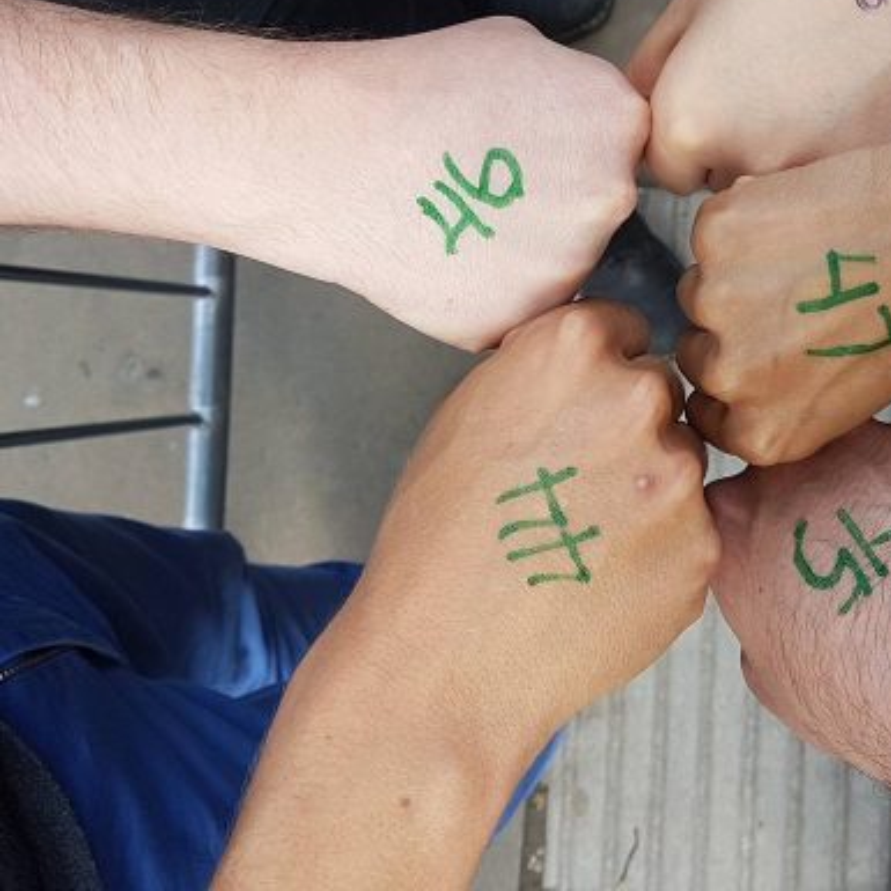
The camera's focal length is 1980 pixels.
For my lab report, what is the width of the metal pole located at (209,389)?
about 3 centimeters
So how far away from us is the metal pole located at (209,389) in this picture?
about 163 centimeters
